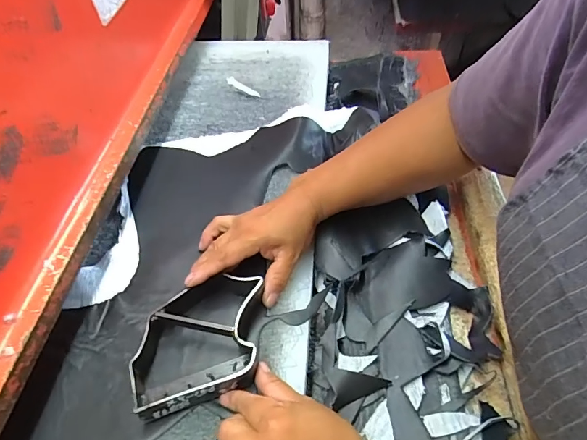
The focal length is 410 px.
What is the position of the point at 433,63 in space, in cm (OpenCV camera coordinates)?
(25.1, -28.1, 72.9)

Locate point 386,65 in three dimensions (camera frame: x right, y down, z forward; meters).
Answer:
(0.168, -0.280, 0.735)

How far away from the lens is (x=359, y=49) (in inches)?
80.88

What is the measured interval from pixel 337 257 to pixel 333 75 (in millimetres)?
423

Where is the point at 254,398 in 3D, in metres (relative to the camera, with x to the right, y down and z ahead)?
(-0.031, 0.143, 0.327)

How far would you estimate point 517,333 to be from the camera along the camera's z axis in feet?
0.868

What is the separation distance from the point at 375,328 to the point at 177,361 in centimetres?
20.0

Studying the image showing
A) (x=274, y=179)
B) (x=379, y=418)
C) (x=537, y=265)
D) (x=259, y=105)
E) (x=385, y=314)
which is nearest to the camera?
(x=537, y=265)

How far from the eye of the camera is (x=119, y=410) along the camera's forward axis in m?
0.360

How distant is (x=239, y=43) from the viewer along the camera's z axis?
0.777 meters

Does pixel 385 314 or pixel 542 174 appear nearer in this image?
pixel 542 174

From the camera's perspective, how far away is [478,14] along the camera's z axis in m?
1.670

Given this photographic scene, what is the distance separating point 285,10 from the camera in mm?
1947

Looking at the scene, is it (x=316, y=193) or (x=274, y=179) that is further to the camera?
(x=274, y=179)

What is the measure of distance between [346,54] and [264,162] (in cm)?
172.9

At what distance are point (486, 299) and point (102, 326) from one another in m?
0.393

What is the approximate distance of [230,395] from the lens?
35.0 cm

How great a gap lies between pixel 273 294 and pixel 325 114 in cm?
31.9

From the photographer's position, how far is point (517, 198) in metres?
0.273

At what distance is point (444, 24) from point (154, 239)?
167.4 centimetres

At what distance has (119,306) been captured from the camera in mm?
427

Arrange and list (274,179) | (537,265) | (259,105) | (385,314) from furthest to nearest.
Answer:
(259,105) > (274,179) > (385,314) > (537,265)

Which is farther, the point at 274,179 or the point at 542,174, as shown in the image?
the point at 274,179
